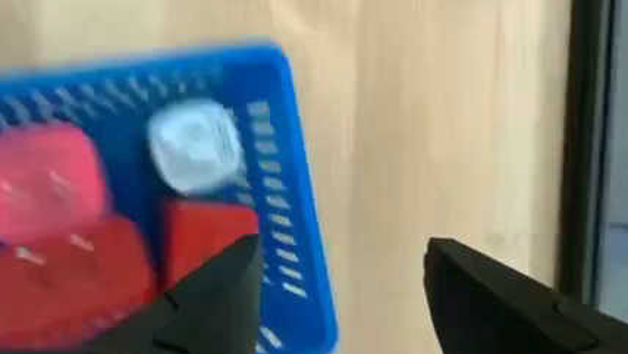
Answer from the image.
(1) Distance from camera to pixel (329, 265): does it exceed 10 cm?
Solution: yes
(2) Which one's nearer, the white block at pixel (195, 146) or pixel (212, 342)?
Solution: pixel (212, 342)
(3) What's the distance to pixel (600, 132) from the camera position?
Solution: 302 mm
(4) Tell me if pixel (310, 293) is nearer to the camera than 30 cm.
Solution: yes
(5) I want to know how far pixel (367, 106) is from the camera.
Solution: 240 mm
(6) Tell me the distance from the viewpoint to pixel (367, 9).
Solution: 237 mm
